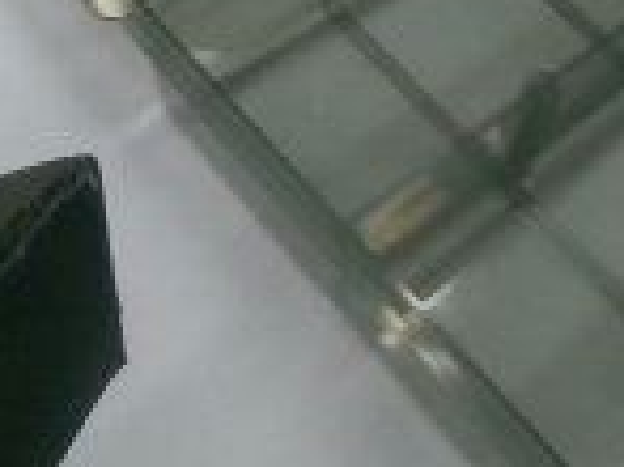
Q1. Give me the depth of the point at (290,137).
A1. 207 mm

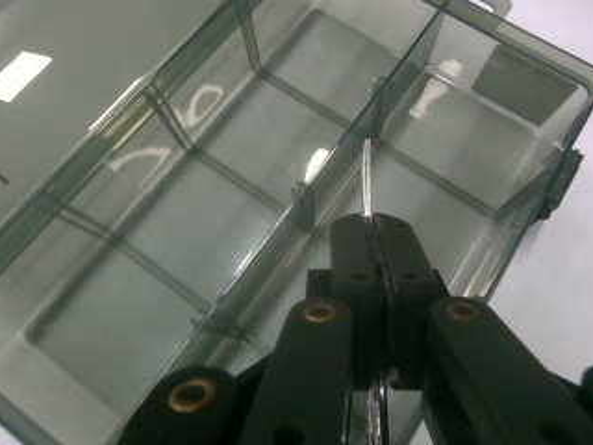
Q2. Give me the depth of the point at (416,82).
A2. 180 mm

